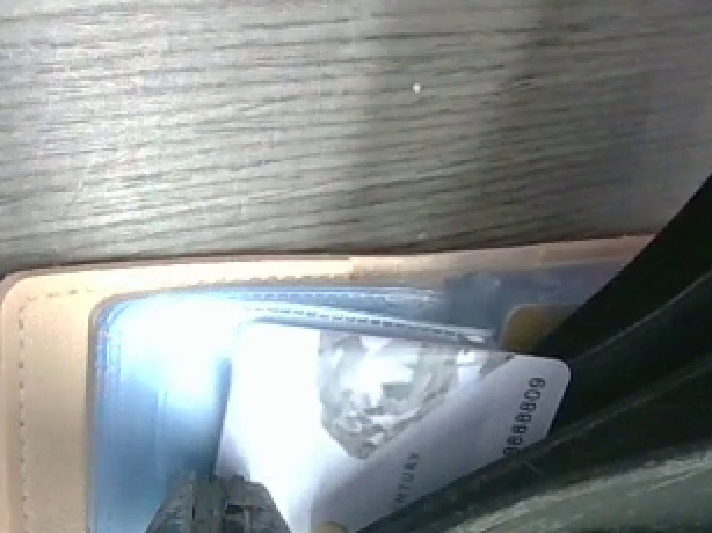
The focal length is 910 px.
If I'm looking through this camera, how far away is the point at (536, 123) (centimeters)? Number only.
17
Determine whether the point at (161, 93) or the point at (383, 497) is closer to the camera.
point at (161, 93)
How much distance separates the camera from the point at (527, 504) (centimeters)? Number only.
13
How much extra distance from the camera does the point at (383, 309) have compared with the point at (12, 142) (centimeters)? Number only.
5
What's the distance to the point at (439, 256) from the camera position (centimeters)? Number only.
17
